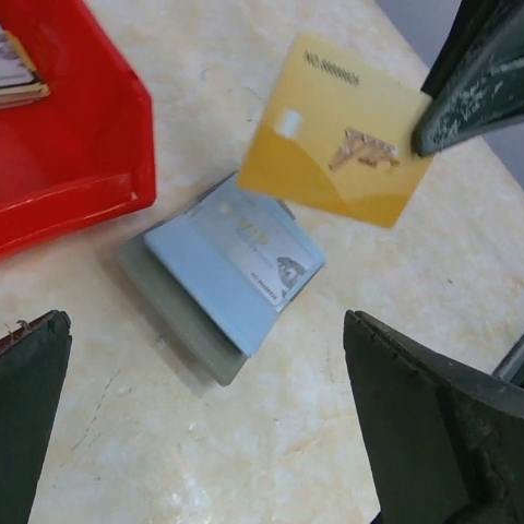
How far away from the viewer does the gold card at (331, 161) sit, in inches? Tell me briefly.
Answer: The distance between the lens and the gold card at (331, 161) is 6.7 inches.
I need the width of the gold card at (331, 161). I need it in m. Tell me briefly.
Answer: The span of the gold card at (331, 161) from edge to edge is 0.051 metres.
